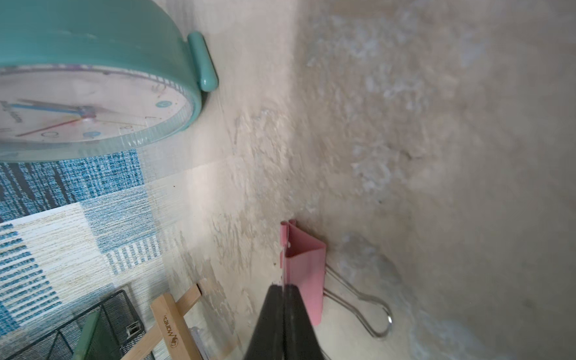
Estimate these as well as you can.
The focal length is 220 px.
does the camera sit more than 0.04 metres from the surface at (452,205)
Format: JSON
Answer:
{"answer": true}
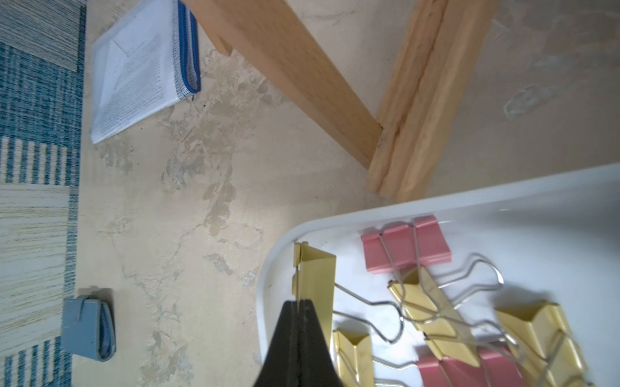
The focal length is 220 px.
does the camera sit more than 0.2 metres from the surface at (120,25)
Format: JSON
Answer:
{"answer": true}
